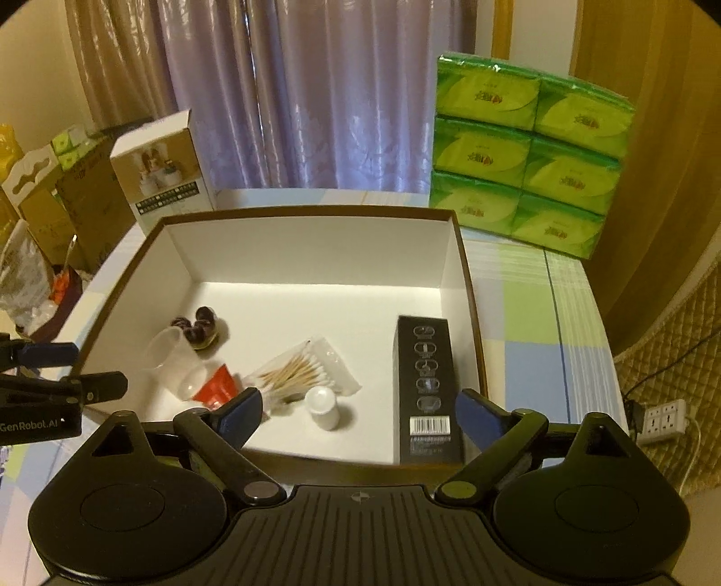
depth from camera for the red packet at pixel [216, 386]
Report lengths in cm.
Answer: roughly 31.0 cm
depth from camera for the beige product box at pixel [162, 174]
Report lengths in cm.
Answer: roughly 41.8 cm
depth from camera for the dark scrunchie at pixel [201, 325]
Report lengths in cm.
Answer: roughly 34.8 cm
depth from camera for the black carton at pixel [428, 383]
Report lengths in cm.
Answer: roughly 24.6 cm
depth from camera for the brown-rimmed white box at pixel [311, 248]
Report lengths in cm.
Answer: roughly 37.4 cm
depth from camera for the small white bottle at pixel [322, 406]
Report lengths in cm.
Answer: roughly 27.4 cm
